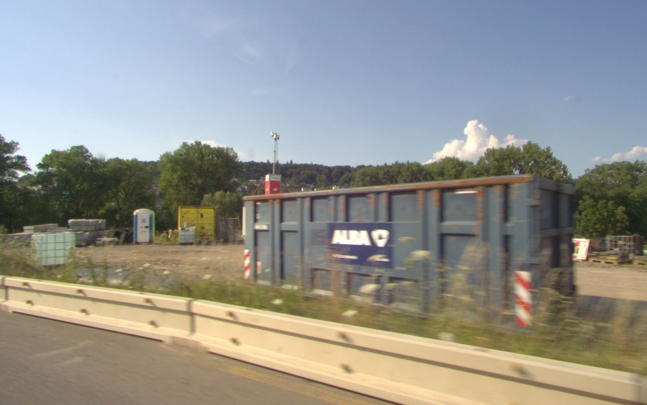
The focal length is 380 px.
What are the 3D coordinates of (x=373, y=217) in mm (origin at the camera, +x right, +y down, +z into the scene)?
(889, 254, 6747)

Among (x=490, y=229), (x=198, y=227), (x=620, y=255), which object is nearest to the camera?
(x=490, y=229)

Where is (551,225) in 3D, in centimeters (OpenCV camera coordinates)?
(338, 33, 553)

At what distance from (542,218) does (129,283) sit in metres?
6.12

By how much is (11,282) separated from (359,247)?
563 cm

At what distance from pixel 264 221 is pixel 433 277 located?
14.5 feet

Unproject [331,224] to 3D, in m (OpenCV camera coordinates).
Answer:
(0.15, 0.41, 7.40)

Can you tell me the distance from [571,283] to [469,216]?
2474 mm

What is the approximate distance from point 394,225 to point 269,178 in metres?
25.1

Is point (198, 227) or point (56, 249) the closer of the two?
point (56, 249)

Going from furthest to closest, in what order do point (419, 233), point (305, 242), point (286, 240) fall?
point (286, 240), point (305, 242), point (419, 233)

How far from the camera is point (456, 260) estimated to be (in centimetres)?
568

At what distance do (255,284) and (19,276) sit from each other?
4.33m

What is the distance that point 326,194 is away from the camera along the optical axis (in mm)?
7473

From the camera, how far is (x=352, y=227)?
23.1 feet

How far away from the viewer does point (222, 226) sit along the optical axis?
92.6 ft

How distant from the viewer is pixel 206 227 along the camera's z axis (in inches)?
1101

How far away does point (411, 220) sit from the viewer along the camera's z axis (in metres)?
6.25

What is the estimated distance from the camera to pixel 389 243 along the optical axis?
646cm

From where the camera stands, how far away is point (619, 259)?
16.0m

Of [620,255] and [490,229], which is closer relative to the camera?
[490,229]

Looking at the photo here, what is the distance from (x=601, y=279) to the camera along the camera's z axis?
38.4ft

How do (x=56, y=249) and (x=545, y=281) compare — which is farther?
(x=56, y=249)
